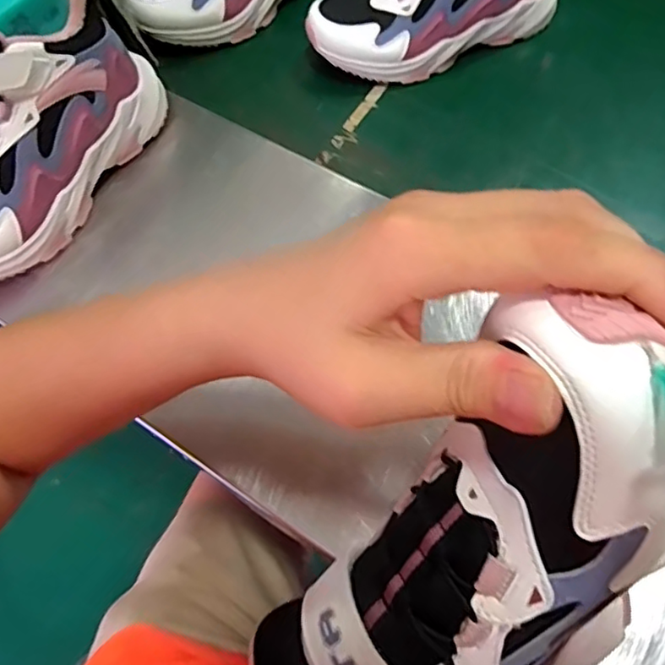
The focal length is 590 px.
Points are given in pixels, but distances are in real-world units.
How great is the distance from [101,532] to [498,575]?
1.068 metres

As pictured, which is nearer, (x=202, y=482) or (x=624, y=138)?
(x=624, y=138)

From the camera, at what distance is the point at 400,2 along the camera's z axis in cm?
49.4

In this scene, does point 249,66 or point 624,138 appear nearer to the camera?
point 624,138

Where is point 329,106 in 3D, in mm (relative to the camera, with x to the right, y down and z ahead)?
(-1, -211, 538)

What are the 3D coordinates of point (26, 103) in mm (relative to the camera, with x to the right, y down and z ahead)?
(-206, -156, 409)

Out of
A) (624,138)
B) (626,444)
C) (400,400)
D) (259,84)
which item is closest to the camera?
(626,444)

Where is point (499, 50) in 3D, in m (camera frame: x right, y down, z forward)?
(0.163, -0.274, 0.544)

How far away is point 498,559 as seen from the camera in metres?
0.184

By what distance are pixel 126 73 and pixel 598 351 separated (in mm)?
440

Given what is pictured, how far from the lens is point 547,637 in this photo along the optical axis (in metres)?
0.199

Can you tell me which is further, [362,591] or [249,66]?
[249,66]

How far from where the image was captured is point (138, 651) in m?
0.484

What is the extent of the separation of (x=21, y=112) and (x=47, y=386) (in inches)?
9.86

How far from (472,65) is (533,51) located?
0.063 meters

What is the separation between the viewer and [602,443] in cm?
14.4

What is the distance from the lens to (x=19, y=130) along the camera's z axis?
416 mm

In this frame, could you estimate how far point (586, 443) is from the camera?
5.72 inches

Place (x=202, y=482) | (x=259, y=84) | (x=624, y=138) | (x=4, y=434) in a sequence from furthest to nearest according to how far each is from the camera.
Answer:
1. (x=202, y=482)
2. (x=259, y=84)
3. (x=624, y=138)
4. (x=4, y=434)

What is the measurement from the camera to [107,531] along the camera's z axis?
44.11 inches

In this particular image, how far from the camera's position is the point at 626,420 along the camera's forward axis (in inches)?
5.50

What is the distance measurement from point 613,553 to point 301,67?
52.0 cm

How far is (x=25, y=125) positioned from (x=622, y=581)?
43.9 cm
